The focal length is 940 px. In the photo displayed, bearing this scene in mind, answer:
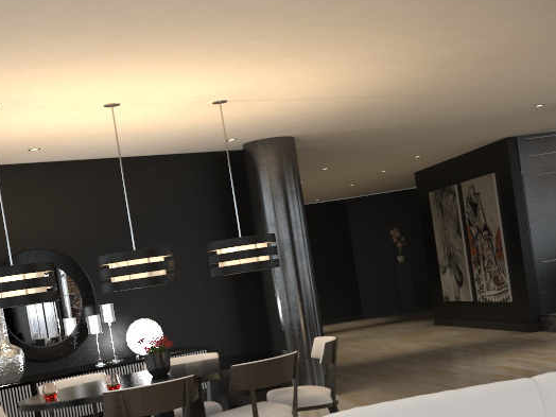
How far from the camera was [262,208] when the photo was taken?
31.8ft

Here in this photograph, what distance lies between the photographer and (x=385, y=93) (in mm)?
8103

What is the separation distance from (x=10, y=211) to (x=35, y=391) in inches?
68.7

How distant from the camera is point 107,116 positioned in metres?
7.21

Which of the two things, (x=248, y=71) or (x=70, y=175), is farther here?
(x=70, y=175)

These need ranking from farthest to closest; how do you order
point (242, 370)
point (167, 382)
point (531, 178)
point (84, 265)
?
point (531, 178)
point (84, 265)
point (242, 370)
point (167, 382)

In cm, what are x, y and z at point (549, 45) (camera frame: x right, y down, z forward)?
(200, -119, 706)

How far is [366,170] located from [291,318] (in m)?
5.80

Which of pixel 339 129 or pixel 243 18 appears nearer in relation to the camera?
pixel 243 18

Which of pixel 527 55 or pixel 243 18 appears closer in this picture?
pixel 243 18

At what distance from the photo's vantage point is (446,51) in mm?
6729

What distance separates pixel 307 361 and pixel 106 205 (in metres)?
2.56

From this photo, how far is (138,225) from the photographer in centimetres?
943

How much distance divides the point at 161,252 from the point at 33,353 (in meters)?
2.73

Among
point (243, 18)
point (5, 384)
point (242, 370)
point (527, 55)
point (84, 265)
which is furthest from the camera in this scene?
point (84, 265)

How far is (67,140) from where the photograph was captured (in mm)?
8020

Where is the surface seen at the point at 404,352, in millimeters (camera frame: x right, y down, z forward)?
(1751, 1989, 12783)

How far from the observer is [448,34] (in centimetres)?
620

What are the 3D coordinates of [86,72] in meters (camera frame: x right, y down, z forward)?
(-1.15, -0.80, 5.75)

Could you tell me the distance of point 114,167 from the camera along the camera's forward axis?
938 centimetres

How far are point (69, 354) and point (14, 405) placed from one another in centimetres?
103

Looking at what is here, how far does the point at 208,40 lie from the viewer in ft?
17.8

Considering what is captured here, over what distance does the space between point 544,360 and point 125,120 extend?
5.32 meters
